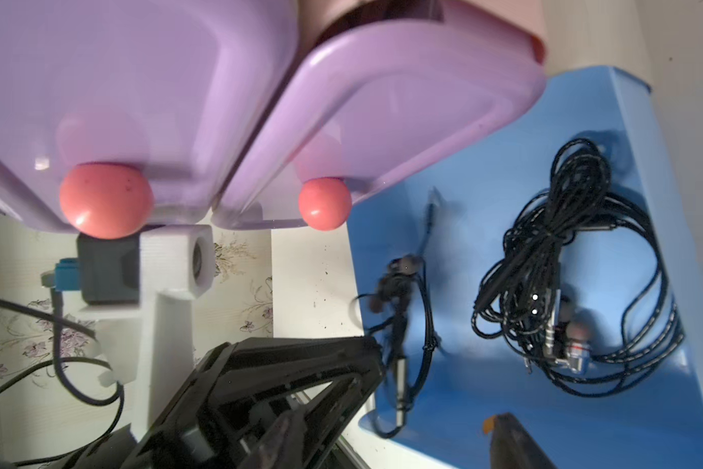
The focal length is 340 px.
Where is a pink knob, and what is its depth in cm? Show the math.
Pixel: (107, 193)
Edge pixels: (106, 164), (106, 238)
Apparent size = 238 − 164 = 74 px
Physical size ≈ 2.1 cm
Distance from the camera = focal length × physical size ÷ apparent size = 340 × 2.1 ÷ 74 = 9.6 cm
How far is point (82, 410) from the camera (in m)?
0.541
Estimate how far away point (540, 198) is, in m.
0.184
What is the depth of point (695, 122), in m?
0.134
